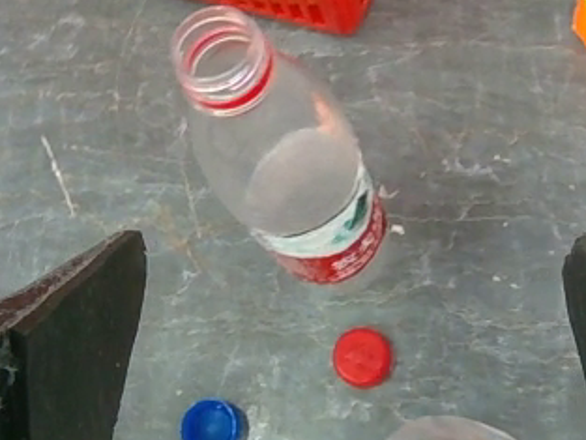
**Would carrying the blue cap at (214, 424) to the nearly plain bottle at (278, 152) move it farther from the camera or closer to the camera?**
closer

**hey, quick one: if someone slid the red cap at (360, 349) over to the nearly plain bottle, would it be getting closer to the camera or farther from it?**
closer

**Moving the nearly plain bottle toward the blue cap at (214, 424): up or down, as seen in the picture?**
down

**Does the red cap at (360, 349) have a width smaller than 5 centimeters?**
Yes

